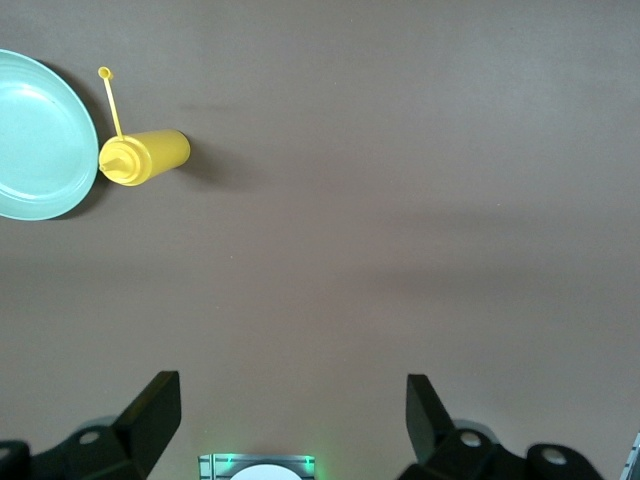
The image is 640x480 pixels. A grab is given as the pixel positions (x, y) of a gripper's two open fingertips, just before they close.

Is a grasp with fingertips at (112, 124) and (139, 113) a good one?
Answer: Yes

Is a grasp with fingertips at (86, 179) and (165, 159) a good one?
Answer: Yes

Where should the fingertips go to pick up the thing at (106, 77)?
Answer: [[86, 133], [151, 119]]

